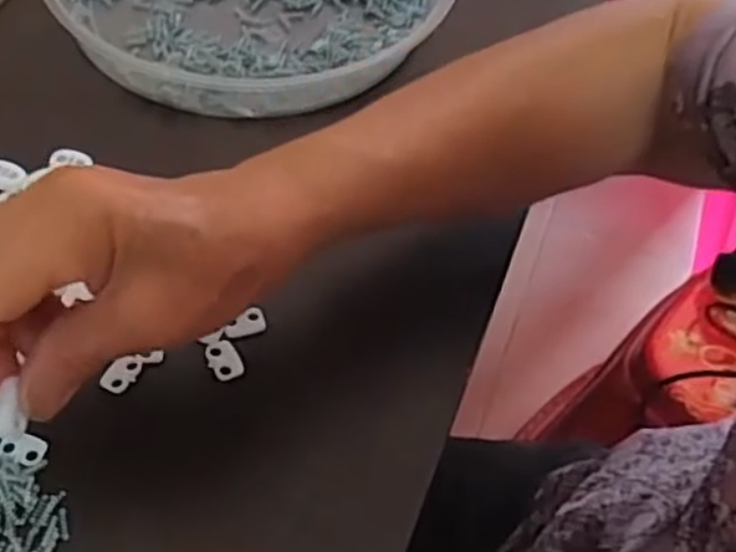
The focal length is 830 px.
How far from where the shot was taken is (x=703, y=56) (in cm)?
33.9

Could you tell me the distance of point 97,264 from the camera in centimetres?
24.0

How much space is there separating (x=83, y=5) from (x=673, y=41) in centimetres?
31.2

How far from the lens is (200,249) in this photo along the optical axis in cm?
25.5

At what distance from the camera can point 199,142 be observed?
1.436 ft

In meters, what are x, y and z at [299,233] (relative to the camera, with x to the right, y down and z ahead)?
(-0.026, -0.014, 0.279)

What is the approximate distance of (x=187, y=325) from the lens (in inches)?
10.18

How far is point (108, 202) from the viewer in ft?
0.79

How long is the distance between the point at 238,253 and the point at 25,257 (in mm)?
67

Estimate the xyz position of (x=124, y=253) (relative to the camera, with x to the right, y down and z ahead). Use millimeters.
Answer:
(-75, -7, 243)

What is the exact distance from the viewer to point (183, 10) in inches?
19.05

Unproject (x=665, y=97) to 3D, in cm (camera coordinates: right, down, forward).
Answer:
(10.9, -6.8, 35.9)

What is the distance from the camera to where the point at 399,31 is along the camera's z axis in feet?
1.60

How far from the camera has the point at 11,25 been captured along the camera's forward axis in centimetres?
46.0
